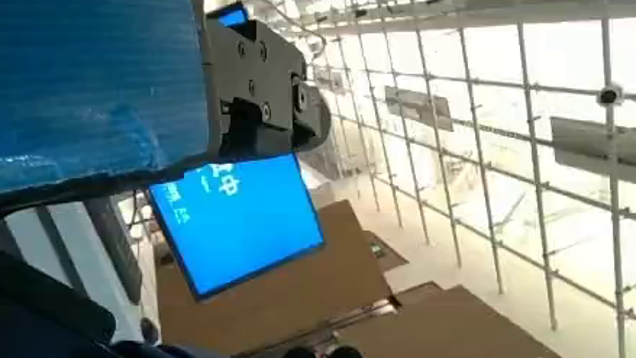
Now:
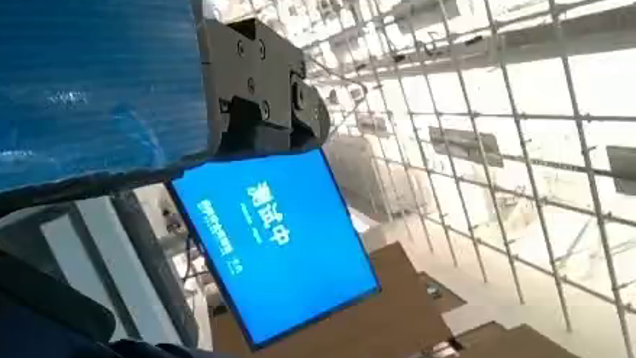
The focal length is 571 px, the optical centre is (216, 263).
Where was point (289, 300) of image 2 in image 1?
[235, 252]
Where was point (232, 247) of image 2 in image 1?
[180, 194]
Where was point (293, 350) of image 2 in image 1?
[238, 302]
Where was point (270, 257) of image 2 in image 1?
[218, 207]
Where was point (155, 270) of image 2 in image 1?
[99, 215]
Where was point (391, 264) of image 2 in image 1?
[338, 221]
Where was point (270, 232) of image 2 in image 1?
[218, 182]
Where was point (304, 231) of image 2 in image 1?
[256, 185]
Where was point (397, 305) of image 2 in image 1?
[342, 261]
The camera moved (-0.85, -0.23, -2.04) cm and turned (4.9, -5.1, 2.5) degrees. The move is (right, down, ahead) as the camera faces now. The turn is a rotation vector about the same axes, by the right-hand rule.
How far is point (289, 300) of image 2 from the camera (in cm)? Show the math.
Match in image 1: (235, 252)
Lens distortion: small
With the camera's turn undone = (235, 252) rotated by (-4.9, 5.1, -2.5) degrees = (287, 299)
Shift in x = 287 − 289 = -2 px, too small to triangulate
Depth by eye ≈ 132.3 cm
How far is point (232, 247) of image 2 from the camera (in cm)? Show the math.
Match in image 1: (180, 194)
Lens distortion: small
With the camera's turn undone = (180, 194) rotated by (-4.9, 5.1, -2.5) degrees = (229, 244)
Shift in x = 229 − 232 = -3 px, too small to triangulate
Depth by eye ≈ 127.9 cm
